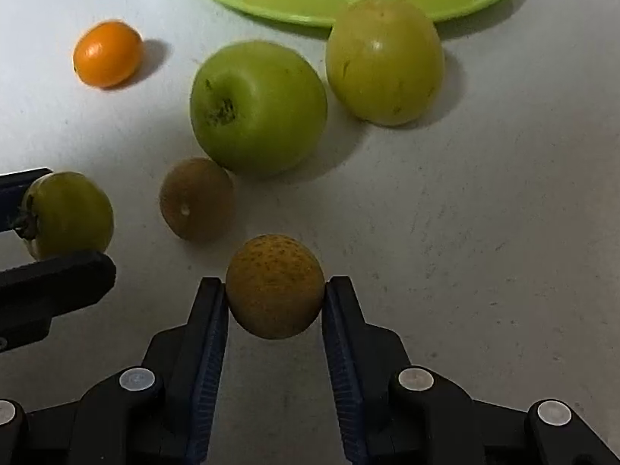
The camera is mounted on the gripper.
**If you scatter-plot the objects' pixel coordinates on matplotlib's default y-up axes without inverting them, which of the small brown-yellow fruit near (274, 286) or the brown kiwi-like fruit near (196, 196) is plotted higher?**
the small brown-yellow fruit

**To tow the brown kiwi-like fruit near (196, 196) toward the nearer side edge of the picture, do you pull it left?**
yes

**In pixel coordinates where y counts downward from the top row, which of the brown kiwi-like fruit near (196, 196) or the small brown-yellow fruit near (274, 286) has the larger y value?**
the small brown-yellow fruit

